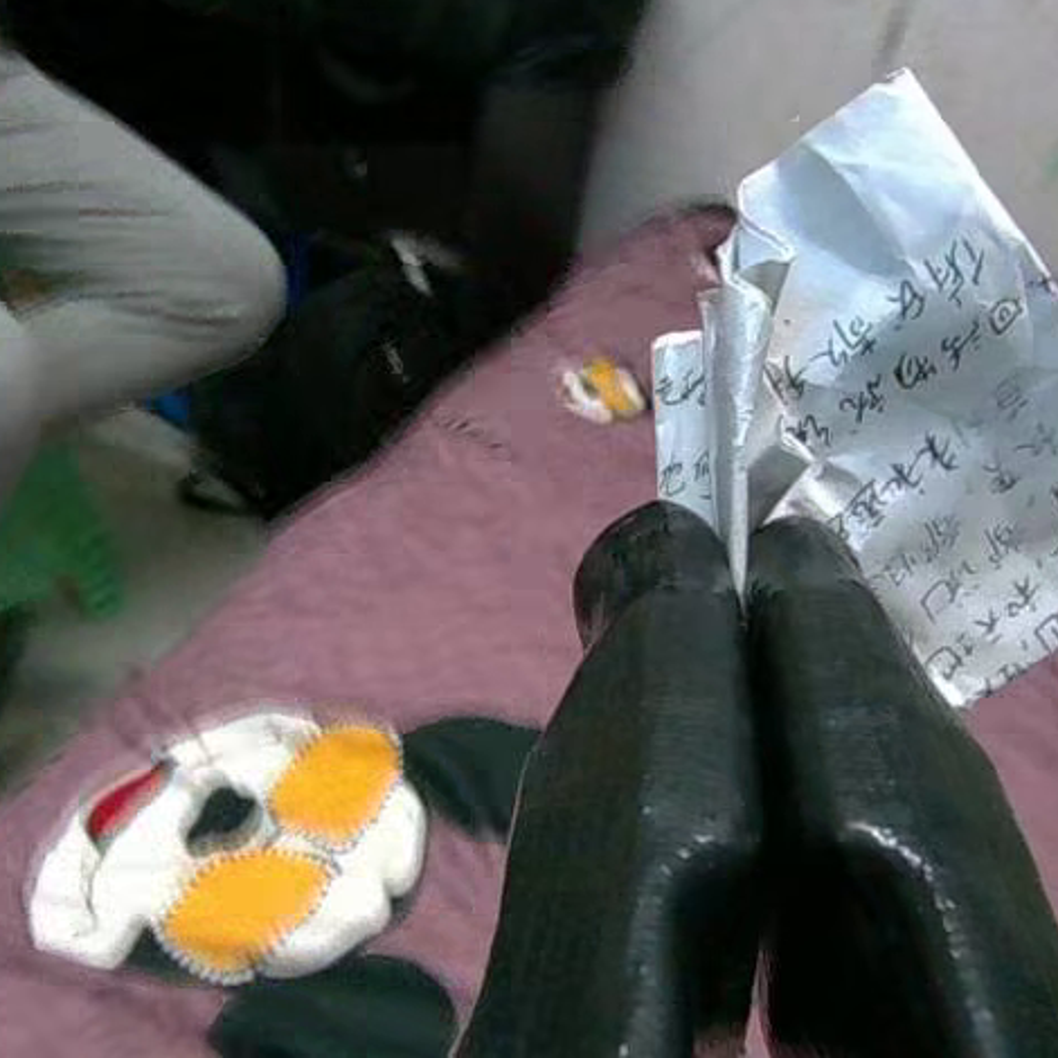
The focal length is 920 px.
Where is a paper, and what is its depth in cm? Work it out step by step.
Position in the image: (912, 392)
Edge pixels: (741, 221), (1052, 652)
Span in the image = sqrt((1052 - 741)**2 + (652 - 221)**2) = 531 px
True span ~ 7.3 cm
Distance = focal length * true span / span in the image = 920 * 7.3 / 531 = 12.6 cm
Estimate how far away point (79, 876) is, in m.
0.438
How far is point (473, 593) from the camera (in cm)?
65.7
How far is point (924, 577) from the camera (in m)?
0.124
